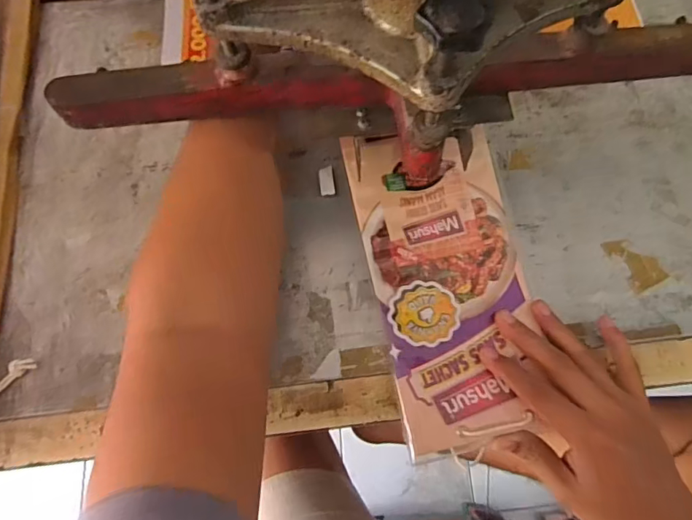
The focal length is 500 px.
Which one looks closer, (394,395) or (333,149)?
(394,395)

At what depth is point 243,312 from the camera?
0.327 metres

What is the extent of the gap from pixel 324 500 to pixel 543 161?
1.454ft

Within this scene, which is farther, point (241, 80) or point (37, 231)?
point (37, 231)

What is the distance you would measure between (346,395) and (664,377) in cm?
25.5

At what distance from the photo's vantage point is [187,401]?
0.281 metres

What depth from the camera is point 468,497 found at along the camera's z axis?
117.6 cm

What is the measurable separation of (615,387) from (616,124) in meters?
0.252

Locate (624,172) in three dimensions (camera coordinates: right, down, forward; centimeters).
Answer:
(25.5, -8.0, 44.3)

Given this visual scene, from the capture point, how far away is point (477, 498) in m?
1.191

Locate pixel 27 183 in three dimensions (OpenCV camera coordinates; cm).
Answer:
(-27.6, -6.6, 45.6)

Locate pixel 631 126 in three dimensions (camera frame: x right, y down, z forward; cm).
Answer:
(27.1, -12.6, 46.0)

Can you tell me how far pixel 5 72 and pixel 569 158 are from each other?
0.524 m

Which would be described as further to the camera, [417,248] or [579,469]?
[417,248]

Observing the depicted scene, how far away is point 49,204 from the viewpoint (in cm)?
45.1

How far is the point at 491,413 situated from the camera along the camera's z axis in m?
0.375

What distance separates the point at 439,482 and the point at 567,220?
93.7cm

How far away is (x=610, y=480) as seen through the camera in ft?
1.098

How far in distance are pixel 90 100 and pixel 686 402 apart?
2.178ft

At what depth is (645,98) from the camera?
46.7cm

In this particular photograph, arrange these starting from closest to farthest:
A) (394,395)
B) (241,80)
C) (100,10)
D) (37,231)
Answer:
1. (241,80)
2. (394,395)
3. (37,231)
4. (100,10)

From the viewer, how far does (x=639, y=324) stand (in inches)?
15.59

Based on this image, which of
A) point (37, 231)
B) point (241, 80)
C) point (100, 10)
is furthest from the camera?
point (100, 10)
